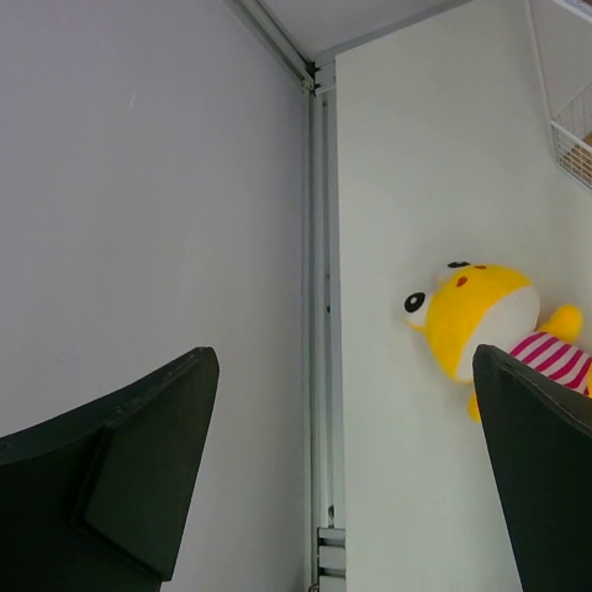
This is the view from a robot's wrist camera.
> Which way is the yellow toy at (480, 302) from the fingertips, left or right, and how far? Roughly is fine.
right 12 centimetres
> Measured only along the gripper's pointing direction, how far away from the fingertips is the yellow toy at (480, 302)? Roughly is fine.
about 18 centimetres
